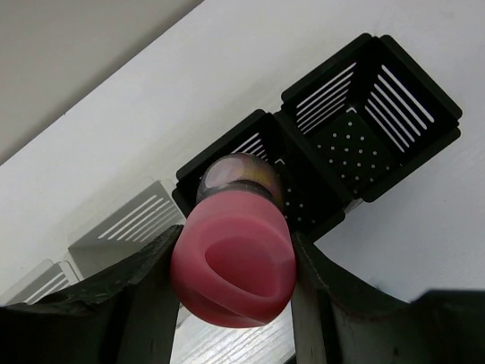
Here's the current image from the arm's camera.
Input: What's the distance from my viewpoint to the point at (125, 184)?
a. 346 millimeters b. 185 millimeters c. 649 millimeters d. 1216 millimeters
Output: a
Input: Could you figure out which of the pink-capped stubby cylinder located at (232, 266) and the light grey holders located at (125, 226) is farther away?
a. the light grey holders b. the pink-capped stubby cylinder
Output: a
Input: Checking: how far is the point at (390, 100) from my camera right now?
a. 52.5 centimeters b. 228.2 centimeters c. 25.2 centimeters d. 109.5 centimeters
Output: c
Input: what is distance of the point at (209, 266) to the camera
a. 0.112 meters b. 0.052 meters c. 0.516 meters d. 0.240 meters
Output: a
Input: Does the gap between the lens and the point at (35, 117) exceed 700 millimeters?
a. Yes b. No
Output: b
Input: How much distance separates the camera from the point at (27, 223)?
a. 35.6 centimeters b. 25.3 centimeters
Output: a
